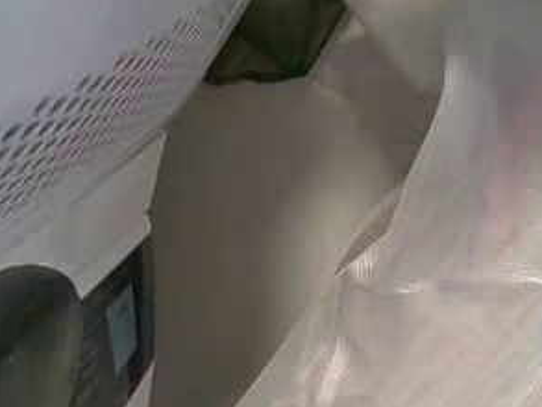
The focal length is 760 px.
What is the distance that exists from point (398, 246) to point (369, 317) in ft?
0.139

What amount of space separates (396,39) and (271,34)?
0.240 feet

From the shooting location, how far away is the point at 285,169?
17.38 inches

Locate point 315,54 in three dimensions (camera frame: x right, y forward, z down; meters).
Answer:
(0.023, 0.404, -0.079)

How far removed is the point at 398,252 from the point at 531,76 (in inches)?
4.04

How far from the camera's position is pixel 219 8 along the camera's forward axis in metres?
0.258

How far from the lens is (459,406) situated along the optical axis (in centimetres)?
34.6

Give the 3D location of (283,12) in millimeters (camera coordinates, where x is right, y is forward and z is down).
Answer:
(7, 401, -100)

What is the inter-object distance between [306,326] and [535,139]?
163 millimetres

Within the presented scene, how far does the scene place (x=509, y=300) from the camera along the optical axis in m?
0.321

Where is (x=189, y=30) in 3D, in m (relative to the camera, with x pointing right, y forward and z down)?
(-0.027, 0.248, -0.056)

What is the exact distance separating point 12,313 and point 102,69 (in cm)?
12.1

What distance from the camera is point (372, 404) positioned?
0.383 metres

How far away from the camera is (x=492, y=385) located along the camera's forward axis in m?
0.334

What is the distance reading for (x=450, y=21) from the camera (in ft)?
1.136

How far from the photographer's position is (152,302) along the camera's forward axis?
1.296 ft

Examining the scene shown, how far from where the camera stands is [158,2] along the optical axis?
20.2 cm

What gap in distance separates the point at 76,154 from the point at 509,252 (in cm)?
19.3

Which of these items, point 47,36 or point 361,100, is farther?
point 361,100
